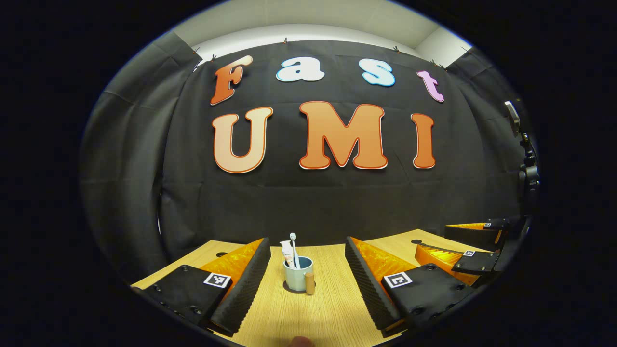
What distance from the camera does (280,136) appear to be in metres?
0.64

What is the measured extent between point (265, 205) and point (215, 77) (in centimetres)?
96.0

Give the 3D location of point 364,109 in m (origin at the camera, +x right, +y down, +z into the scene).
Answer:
(0.266, -0.356, 0.621)

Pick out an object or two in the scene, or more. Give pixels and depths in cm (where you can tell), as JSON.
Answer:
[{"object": "wooden table", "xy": [308, 318]}, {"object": "toothpaste tube", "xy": [287, 253], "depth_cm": 37.6}, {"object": "wooden handle", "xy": [309, 283], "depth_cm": 31.8}]

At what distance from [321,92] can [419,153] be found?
592 millimetres

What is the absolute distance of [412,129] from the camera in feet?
2.06

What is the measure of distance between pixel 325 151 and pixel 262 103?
392 millimetres

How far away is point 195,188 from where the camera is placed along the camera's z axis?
0.64 m

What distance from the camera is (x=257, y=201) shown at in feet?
2.17

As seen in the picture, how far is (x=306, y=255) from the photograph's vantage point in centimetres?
60.9

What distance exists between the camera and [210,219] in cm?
65.6

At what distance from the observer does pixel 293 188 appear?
2.159ft

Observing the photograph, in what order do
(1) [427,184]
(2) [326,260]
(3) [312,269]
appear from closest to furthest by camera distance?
(3) [312,269] < (2) [326,260] < (1) [427,184]

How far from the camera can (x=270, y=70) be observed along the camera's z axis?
618 mm

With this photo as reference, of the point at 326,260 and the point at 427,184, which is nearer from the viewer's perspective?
the point at 326,260

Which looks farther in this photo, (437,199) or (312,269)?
(437,199)

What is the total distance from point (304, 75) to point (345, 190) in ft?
2.23

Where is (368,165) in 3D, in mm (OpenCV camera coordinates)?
(270, -59, 644)
